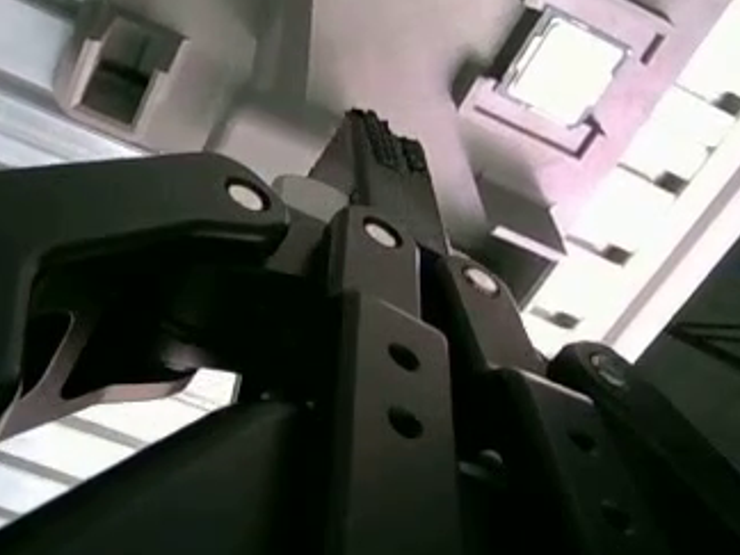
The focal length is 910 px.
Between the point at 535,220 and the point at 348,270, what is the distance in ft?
0.871

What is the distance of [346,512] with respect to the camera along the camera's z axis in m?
0.072

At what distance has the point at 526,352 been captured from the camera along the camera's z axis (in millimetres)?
122

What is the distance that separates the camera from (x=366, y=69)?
1.140 feet

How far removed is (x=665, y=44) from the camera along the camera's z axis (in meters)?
0.337

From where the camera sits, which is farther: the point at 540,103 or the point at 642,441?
the point at 540,103

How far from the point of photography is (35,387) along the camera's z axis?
0.100m

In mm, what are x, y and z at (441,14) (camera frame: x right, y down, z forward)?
(27, -98, 337)

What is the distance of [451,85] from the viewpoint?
0.353 metres

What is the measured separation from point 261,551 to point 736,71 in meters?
0.344

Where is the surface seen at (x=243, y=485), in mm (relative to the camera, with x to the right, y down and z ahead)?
(-11, 18, 79)

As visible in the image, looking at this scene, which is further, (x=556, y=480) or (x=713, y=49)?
(x=713, y=49)

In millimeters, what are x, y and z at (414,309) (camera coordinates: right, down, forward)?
(5, 4, 111)

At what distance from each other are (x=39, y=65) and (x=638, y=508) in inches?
12.48

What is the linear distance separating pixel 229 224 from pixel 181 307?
0.039 ft

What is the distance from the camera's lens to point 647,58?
33.9 cm

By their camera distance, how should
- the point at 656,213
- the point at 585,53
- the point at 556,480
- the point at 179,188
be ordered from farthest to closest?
the point at 656,213 → the point at 585,53 → the point at 179,188 → the point at 556,480

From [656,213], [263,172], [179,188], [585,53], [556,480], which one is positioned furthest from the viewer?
[656,213]

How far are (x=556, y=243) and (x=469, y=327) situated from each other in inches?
9.66

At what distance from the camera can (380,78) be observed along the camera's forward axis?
349 millimetres

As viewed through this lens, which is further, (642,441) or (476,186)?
(476,186)

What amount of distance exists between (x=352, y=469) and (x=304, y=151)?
0.144 m

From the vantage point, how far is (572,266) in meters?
0.411
